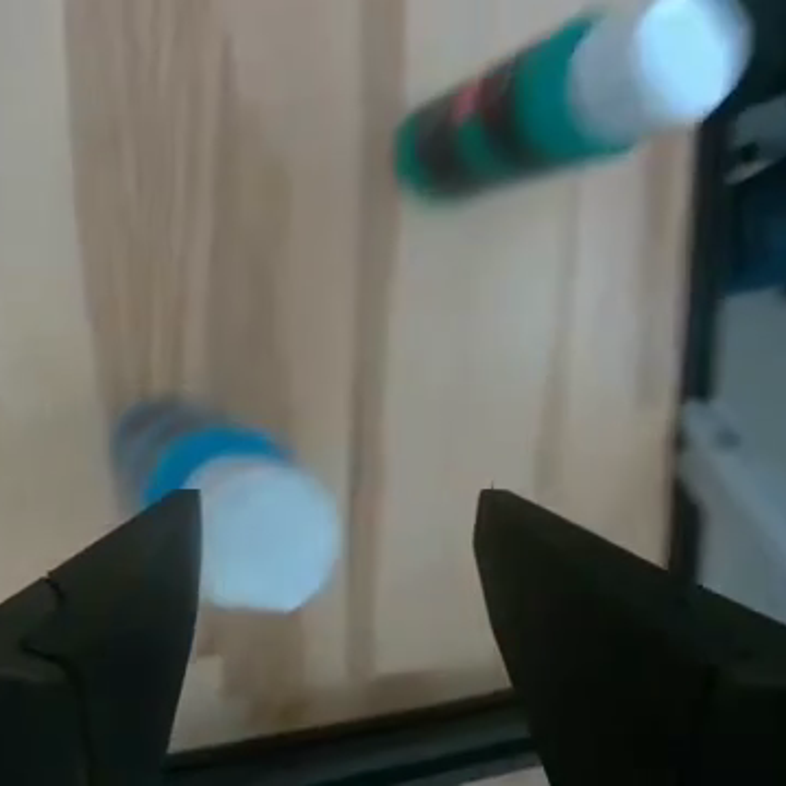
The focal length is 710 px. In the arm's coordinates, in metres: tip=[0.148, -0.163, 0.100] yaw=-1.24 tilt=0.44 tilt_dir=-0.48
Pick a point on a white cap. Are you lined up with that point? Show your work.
White cap: pixel (271, 522)
Spot straight below the gripper: (293, 491)
Gap right in the picture ≈ -0.005 m
Gap up in the picture ≈ -0.006 m
Picture right, in the arm's axes = (cos(yaw), sin(yaw)) = (cos(-1.24), sin(-1.24)) = (0.325, -0.946)
Picture up, in the arm's axes = (-sin(yaw), cos(yaw)) = (0.946, 0.325)
Move = gap right * picture right + gap up * picture up = -0.005 * (0.325, -0.946) + (-0.006) * (0.946, 0.325) = (-0.007, 0.003) m
Target = tip + move = (0.148, -0.163) + (-0.007, 0.003) = (0.141, -0.160) m
Length of the move = sqrt((-0.007)^2 + 0.003^2) = 0.008 m
Lined up (within 0.02 m)? 0.008 < 0.02, so yes
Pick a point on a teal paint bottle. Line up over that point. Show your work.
Teal paint bottle: pixel (629, 73)
Spot straight below the gripper: (293, 491)
Gap right in the picture ≈ 0.073 m
Gap up in the picture ≈ 0.086 m
Picture right, in the arm's axes = (cos(yaw), sin(yaw)) = (cos(-1.24), sin(-1.24)) = (0.325, -0.946)
Picture up, in the arm's axes = (-sin(yaw), cos(yaw)) = (0.946, 0.325)
Move = gap right * picture right + gap up * picture up = 0.073 * (0.325, -0.946) + 0.086 * (0.946, 0.325) = (0.105, -0.041) m
Target = tip + move = (0.148, -0.163) + (0.105, -0.041) = (0.253, -0.204) m
Length of the move = sqrt(0.105^2 + (-0.041)^2) = 0.113 m
Lined up already (within 0.02 m)? 0.113 >= 0.02, so no
